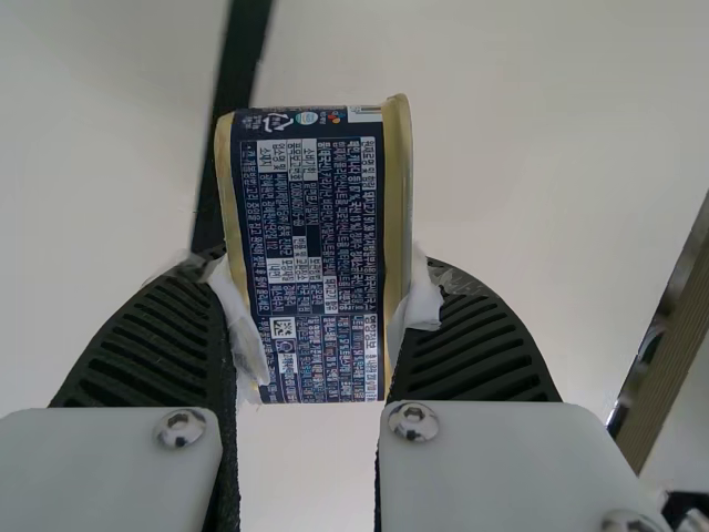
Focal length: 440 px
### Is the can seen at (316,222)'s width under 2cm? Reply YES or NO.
NO

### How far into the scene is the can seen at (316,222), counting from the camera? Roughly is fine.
10cm

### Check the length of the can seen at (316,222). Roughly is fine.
8cm

